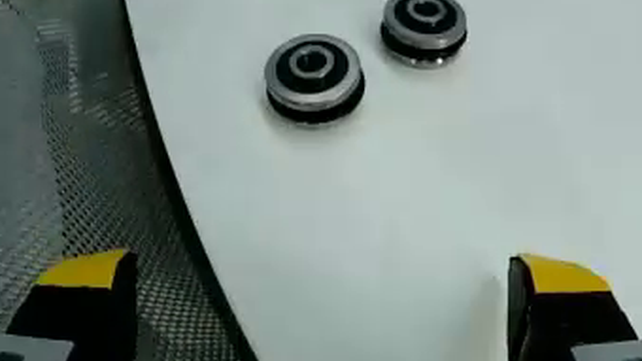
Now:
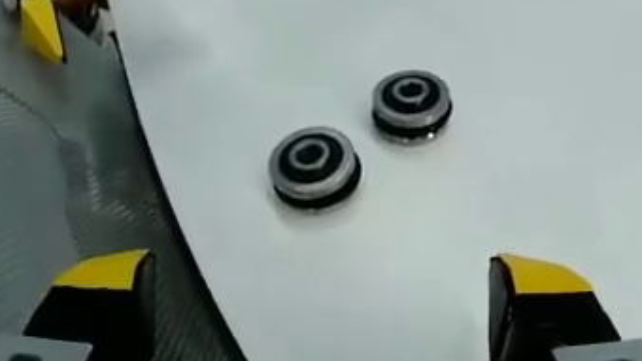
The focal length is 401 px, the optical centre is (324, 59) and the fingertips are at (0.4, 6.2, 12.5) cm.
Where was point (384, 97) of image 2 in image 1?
[396, 12]
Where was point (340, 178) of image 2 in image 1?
[342, 92]
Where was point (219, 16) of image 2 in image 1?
out of view
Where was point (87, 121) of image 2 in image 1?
[72, 21]
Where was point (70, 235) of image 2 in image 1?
[42, 135]
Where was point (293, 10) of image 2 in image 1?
out of view
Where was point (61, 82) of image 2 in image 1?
out of view
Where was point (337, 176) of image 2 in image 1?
[339, 90]
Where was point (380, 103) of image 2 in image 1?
[391, 18]
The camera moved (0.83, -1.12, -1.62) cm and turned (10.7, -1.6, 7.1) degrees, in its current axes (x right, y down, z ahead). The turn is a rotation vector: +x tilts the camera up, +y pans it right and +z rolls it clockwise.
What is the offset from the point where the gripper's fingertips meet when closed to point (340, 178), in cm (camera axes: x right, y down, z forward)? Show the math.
In image 1: (342, 92)
Lens distortion: small
Without the rotation = (342, 92) rotated by (-10.7, 1.6, -7.1) degrees = (363, 166)
Disparity in x = 363 - 340 = 23 px
Pixels from centre = 363 - 324 = 39 px
Depth = (focal length * move right - pixels from centre * move ahead) / disparity = (401 * 0.83 - 39 * (-1.62)) / 23 = (332.83 - (-63.18)) / 23 = 396.01 / 23 = 17.2 cm
Right of the camera ≈ 0.7 cm
Down from the camera ≈ 5.3 cm
From the fingertips = (right, down, depth) - fingertips = (0.7, 5.3, 17.2) - (0.4, 6.2, 12.5) = (0.3, -0.9, 4.7) cm
Would closing now pinch that exact spot? no
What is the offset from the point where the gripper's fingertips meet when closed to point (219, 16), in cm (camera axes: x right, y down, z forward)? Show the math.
In image 1: out of view, so can't triangulate
Depth ≈ 35.1 cm
Right of the camera ≈ -9.4 cm
Down from the camera ≈ -3.9 cm
From the fingertips = (right, down, depth) - fingertips = (-9.4, -3.9, 35.1) - (0.4, 6.2, 12.5) = (-9.8, -10.1, 22.6) cm
Would closing now pinch that exact spot? no
